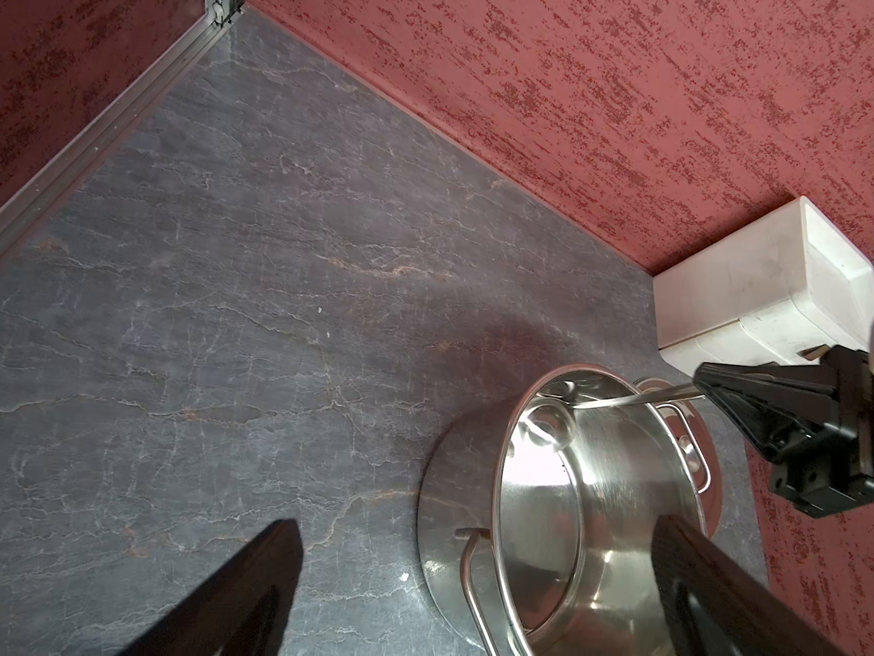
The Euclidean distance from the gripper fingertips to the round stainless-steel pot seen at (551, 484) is 442 millimeters.
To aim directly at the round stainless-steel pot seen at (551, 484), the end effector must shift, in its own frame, down.
